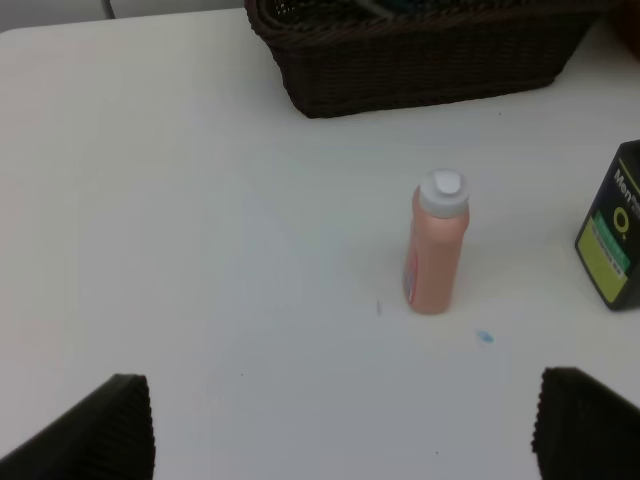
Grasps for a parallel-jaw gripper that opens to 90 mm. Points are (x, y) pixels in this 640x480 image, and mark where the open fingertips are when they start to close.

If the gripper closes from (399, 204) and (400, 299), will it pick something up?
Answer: No

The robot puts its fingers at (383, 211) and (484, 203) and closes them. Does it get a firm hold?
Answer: Yes

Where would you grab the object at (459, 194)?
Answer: [[391, 214], [487, 228]]

